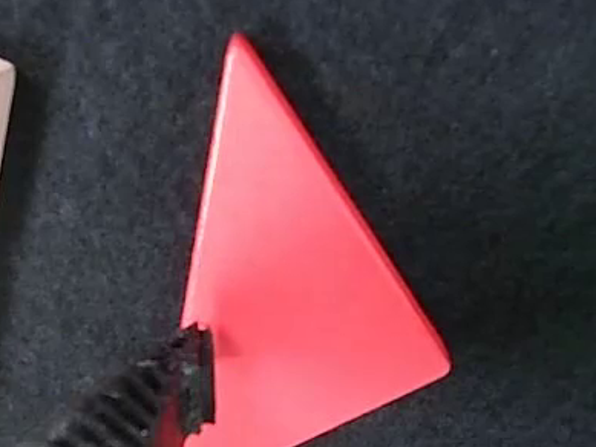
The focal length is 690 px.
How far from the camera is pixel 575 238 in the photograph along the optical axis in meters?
0.13

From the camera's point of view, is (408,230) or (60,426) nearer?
(60,426)

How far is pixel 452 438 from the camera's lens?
0.14m

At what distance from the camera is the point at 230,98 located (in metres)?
0.11

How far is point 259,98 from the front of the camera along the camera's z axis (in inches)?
4.30

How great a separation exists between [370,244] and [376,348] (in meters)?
0.02

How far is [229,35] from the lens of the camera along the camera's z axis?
4.38 inches

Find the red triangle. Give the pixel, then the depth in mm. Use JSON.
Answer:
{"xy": [290, 314], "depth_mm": 124}

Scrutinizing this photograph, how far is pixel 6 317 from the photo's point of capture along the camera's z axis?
0.13m

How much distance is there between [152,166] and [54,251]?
2.5cm

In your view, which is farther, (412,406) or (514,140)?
(412,406)

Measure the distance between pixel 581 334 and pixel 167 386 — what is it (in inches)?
3.10

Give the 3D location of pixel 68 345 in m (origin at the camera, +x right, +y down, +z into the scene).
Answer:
(-0.045, 0.024, 0.132)

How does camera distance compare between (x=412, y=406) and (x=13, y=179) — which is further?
(x=412, y=406)

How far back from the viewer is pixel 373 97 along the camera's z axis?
0.379 ft

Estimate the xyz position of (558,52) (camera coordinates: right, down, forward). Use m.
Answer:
(0.041, -0.027, 0.114)

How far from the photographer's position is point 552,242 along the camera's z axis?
0.416ft

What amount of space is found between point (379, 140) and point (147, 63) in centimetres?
4.0
